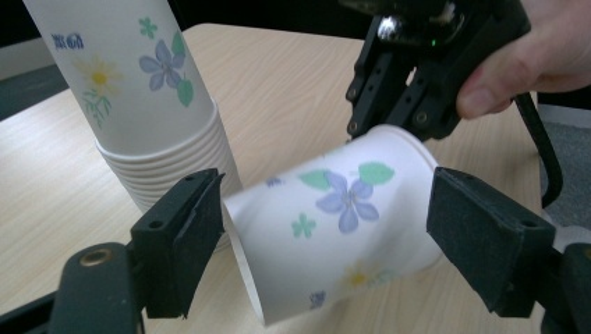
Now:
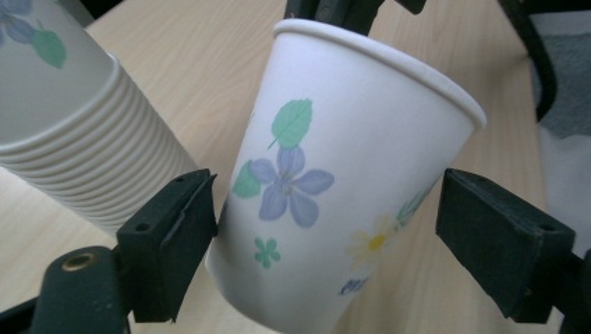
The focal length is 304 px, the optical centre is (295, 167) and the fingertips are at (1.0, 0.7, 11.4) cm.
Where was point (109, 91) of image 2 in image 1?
[209, 127]
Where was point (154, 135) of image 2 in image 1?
[226, 165]
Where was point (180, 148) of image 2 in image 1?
[237, 175]
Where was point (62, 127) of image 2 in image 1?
[174, 150]
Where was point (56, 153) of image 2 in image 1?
[162, 168]
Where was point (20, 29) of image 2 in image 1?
[173, 78]
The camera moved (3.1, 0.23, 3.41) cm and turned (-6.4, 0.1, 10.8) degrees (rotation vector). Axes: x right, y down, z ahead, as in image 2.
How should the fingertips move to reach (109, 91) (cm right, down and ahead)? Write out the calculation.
In image 1: (209, 127)
Lens distortion: small
Without the rotation = (209, 127) rotated by (6.4, -0.1, -10.8) degrees = (198, 109)
Shift in x = 198 − 109 = 89 px
Pixels from centre = 198 − 295 = -97 px
Depth = (focal length × move right − pixels from centre × move ahead) ÷ shift = (304 × 3.1 − (-97) × 3.41) ÷ 89 = (942.4 − (-330.77)) ÷ 89 = 1273.17 ÷ 89 = 14.3 cm
Right of the camera ≈ -8.9 cm
Down from the camera ≈ -3.6 cm
Offset = (right, down, depth) − fingertips = (-8.9, -3.6, 14.3) − (1.0, 0.7, 11.4) = (-9.9, -4.3, 2.9) cm
Between the fingers? no
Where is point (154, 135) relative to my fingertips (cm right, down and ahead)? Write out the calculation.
In image 1: (226, 165)
Lens distortion: small
Without the rotation = (226, 165) rotated by (6.4, -0.1, -10.8) degrees = (223, 144)
Shift in x = 223 − 154 = 69 px
Pixels from centre = 223 − 295 = -72 px
Depth = (focal length × move right − pixels from centre × move ahead) ÷ shift = (304 × 3.1 − (-72) × 3.41) ÷ 69 = (942.4 − (-245.52)) ÷ 69 = 1187.92 ÷ 69 = 17.2 cm
Right of the camera = (x − centre x) × depth ÷ focal length = (154 − 295) × 17.2 ÷ 304 = -8.0 cm
Down from the camera = (y − centre y) × depth ÷ focal length = (135 − 167) × 17.2 ÷ 304 = -1.8 cm
Offset = (right, down, depth) − fingertips = (-8.0, -1.8, 17.2) − (1.0, 0.7, 11.4) = (-9.0, -2.5, 5.8) cm
Between the fingers? no
